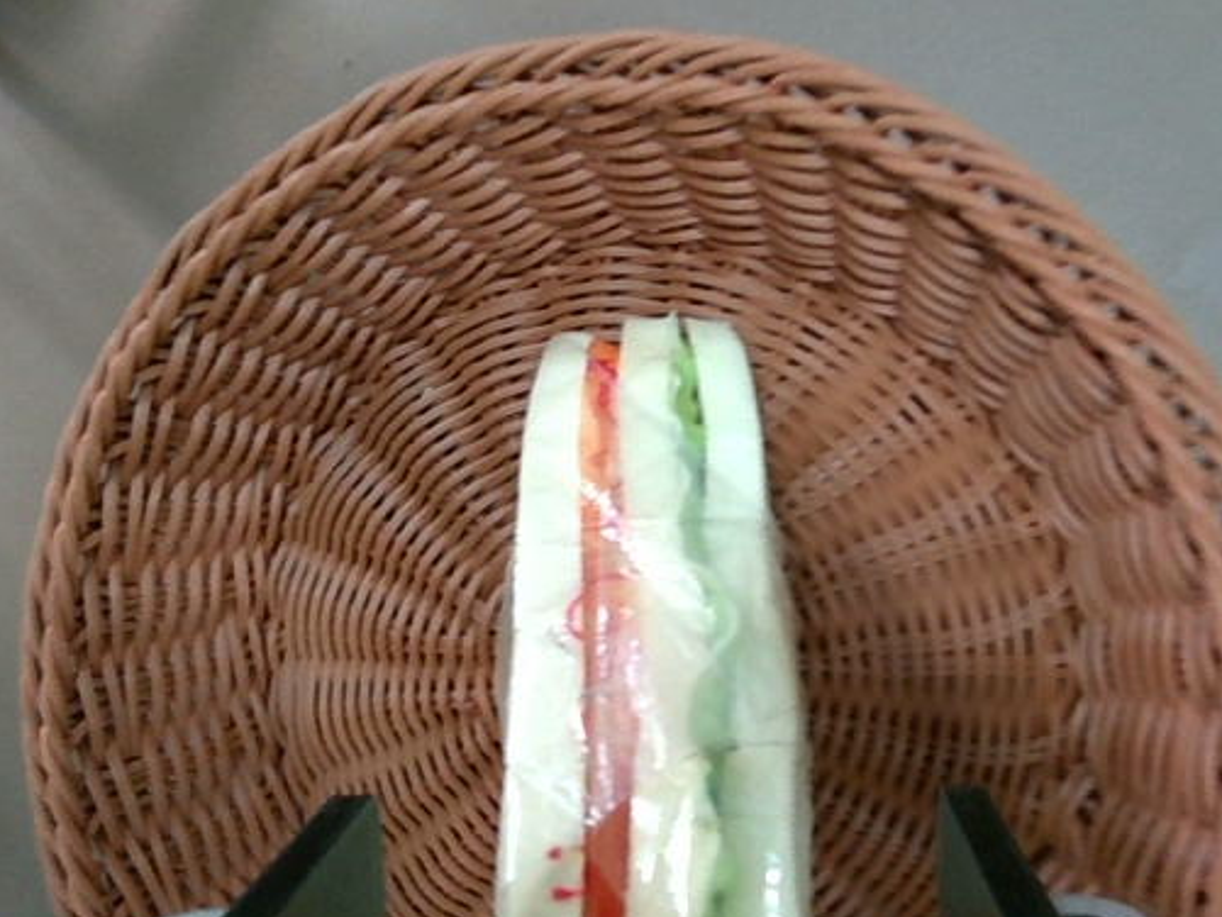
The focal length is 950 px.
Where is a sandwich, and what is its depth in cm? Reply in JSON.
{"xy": [652, 688], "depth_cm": 15.5}
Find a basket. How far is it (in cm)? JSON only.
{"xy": [257, 540], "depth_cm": 26.8}
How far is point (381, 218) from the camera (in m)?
0.23
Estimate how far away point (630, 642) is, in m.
0.16
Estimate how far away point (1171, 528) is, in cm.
18.6
